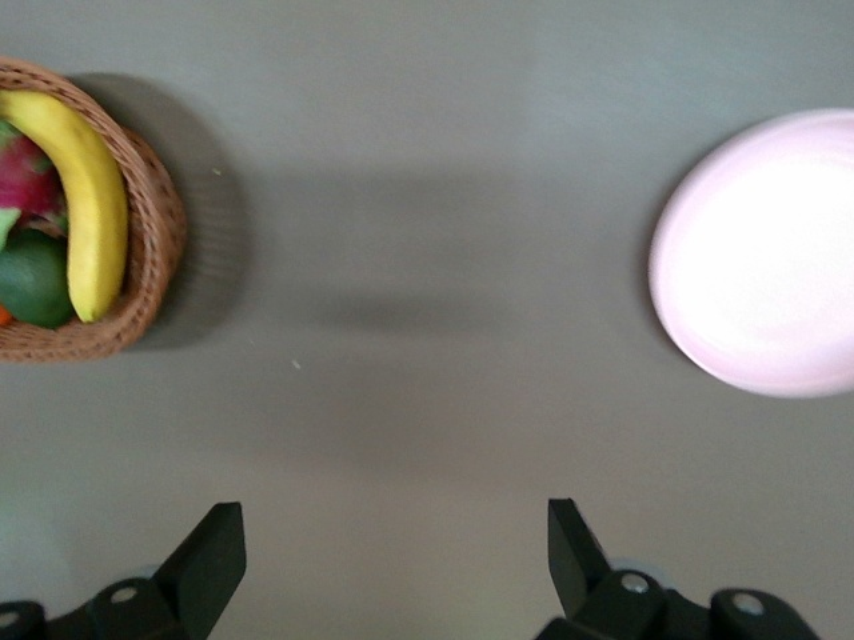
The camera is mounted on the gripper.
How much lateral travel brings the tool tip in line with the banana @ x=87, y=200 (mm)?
Left: 260 mm

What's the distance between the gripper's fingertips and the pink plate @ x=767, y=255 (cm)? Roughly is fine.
34 cm

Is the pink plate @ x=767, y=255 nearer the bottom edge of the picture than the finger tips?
No

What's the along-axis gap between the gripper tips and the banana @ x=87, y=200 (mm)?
263 mm

